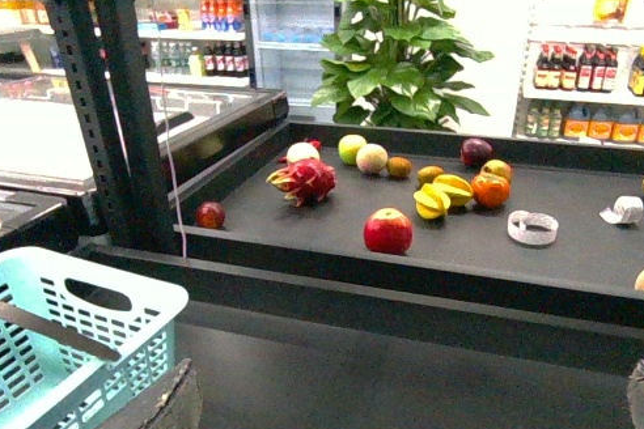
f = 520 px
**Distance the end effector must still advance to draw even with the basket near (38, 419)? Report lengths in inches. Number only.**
8.2

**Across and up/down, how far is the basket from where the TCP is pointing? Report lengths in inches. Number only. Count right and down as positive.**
-10.2, +9.5

